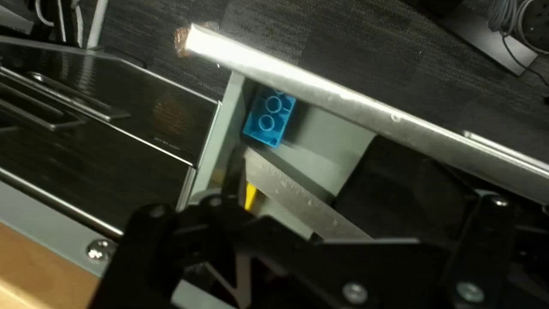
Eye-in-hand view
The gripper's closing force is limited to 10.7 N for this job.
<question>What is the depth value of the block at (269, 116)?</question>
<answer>25.0 centimetres</answer>
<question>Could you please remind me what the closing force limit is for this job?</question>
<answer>The closing force limit is 10.7 N.</answer>
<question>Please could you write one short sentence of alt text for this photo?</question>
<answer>A robot gripper is held above an open drawer with a blue toy brick inside.</answer>
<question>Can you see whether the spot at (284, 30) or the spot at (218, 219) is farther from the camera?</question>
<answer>the spot at (284, 30)</answer>
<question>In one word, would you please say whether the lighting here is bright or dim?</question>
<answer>Dim</answer>
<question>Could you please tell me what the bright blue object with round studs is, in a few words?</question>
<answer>A toy building brick</answer>
